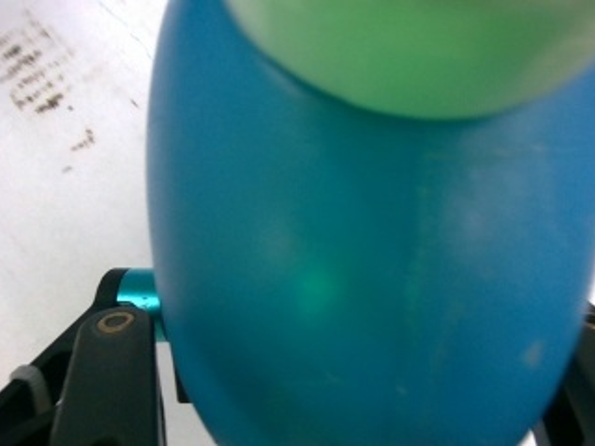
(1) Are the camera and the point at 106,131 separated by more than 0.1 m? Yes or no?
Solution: Yes.
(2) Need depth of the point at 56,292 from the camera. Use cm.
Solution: 19.2 cm or so.
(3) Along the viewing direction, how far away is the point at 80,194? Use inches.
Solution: Its depth is about 8.2 in.
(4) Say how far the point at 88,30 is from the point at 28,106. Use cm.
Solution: About 5.9 cm, straight-line.
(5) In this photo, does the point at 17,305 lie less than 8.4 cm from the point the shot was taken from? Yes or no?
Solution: No.
